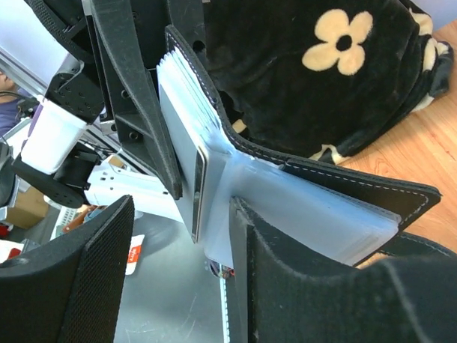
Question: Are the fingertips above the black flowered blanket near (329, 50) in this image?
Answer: No.

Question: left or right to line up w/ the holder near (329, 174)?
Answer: Right.

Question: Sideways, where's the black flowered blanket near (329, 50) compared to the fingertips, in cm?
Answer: Right 18.7 cm.

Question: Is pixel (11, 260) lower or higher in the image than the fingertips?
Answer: Lower.

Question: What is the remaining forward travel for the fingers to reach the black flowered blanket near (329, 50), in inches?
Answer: 12.4 in.

